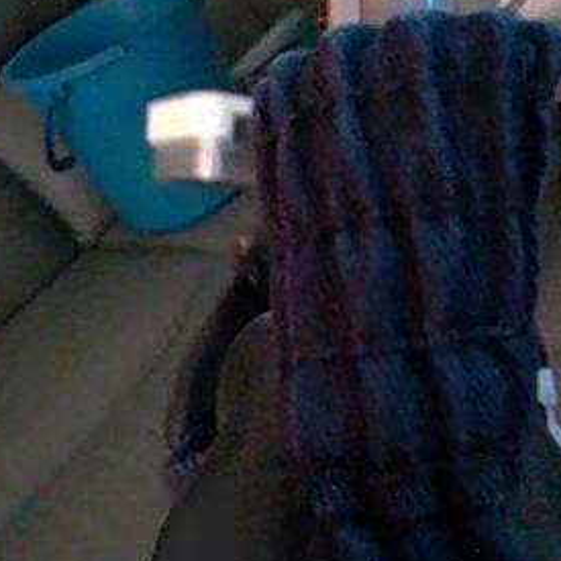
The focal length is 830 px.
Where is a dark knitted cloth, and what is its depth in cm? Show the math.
Position in the image: (402, 133)
Endpoints: (282, 406), (535, 406)
Span in the image = 535 - 282 = 253 px
Physical span ≈ 2.0 cm
Depth = focal length * physical span / span in the image = 830 * 2.0 / 253 = 6.6 cm
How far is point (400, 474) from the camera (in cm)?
6.2
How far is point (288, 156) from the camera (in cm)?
6.8
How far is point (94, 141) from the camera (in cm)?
91.9
